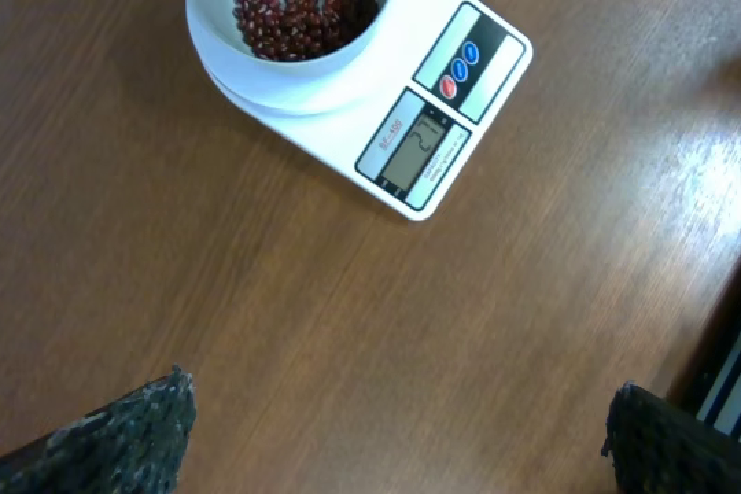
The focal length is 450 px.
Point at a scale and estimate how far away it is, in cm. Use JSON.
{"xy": [390, 117], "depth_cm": 30.4}
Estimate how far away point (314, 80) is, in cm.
28.1
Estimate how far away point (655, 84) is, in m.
0.33
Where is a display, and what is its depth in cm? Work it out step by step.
Location: (417, 146)
Endpoints: (393, 183), (434, 121)
Span in pixels = √((434 − 393)² + (183 − 121)²) = 74 px
Physical span ≈ 5.2 cm
Distance = focal length × physical span ÷ span in pixels = 450 × 5.2 ÷ 74 = 31.6 cm
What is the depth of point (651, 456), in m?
0.08
